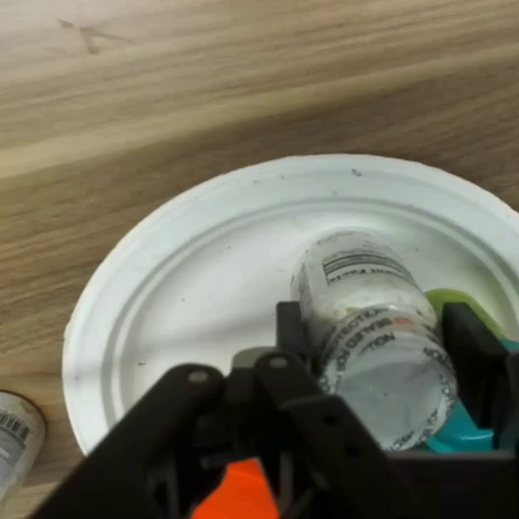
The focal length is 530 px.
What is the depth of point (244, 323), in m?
0.232
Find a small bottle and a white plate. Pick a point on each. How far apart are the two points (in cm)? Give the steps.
Small bottle: at (370, 318), depth ~ 14.7 cm
White plate: at (187, 287), depth ~ 22.1 cm
Difference across the image ~ 6.4 cm
Depth difference = 22.1 - 14.7 = 7.4 cm
Straight-line distance = sqrt(difference across the image**2 + depth difference**2) = sqrt(6.4**2 + 7.4**2) = 9.8 cm
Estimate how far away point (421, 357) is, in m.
0.141
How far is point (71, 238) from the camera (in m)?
0.215
